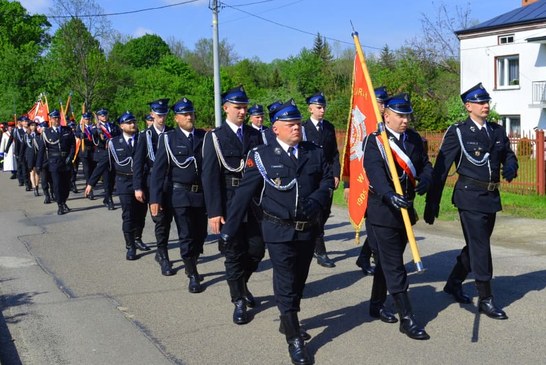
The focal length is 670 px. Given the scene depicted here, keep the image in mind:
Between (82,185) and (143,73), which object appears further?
(143,73)

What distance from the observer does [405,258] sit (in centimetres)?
877

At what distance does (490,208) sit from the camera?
6054 millimetres

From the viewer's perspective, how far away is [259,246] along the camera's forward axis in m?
6.24

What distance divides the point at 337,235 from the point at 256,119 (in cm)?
272

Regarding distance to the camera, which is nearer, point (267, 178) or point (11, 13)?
point (267, 178)

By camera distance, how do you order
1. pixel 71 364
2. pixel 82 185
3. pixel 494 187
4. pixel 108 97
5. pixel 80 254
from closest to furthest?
1. pixel 71 364
2. pixel 494 187
3. pixel 80 254
4. pixel 82 185
5. pixel 108 97

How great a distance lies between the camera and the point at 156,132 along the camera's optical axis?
8724 millimetres

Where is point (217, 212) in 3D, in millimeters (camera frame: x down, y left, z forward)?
(277, 524, 6257)

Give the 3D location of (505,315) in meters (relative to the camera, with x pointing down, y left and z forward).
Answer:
(1.17, -2.04, 5.86)

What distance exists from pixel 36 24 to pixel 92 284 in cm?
6233

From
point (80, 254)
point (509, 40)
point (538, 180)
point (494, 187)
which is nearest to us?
point (494, 187)

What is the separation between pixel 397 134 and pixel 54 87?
40133mm

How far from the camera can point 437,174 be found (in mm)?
5998

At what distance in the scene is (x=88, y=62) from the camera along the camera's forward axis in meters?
41.5

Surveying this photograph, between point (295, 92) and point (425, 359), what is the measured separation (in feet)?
154

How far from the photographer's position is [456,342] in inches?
209

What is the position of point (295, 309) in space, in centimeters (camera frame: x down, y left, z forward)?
(98, -18, 516)

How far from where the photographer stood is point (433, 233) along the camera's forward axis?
1072cm

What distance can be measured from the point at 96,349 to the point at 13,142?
18372 millimetres

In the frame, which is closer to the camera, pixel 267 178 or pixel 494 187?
pixel 267 178

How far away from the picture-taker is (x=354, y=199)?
6.00 metres

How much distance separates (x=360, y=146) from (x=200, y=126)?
46.9 metres
